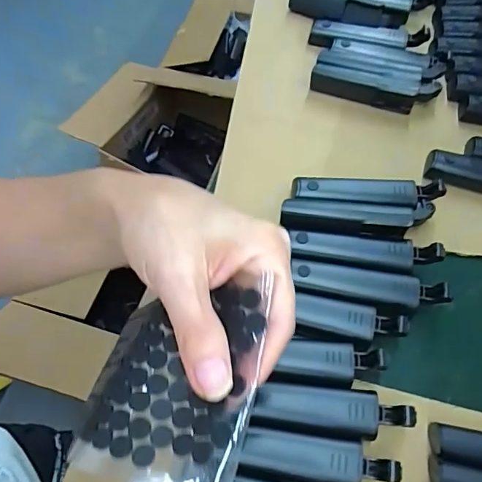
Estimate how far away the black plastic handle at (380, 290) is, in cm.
36.1
